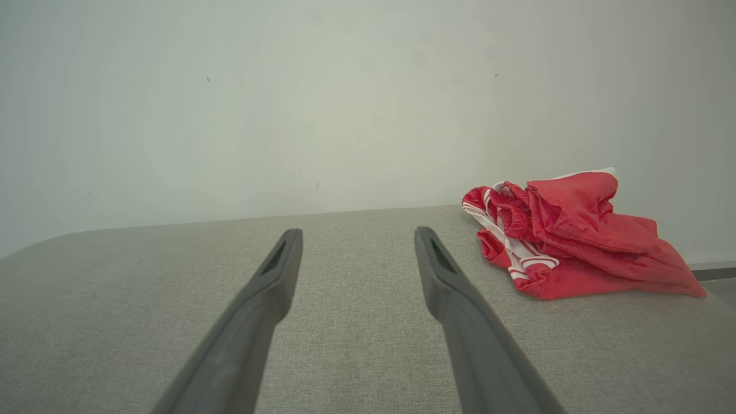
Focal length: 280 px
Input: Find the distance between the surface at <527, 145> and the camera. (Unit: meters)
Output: It's 0.582 m away.
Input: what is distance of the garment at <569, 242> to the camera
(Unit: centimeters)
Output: Roughly 26.5 cm from the viewpoint.
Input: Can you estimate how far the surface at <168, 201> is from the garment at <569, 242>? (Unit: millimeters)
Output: About 789 mm, straight-line.
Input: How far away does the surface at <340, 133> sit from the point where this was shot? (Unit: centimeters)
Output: It's roughly 59.2 cm from the lens.
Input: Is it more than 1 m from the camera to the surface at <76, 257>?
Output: No.
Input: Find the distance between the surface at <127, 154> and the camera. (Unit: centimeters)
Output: The depth is 63.0 cm.
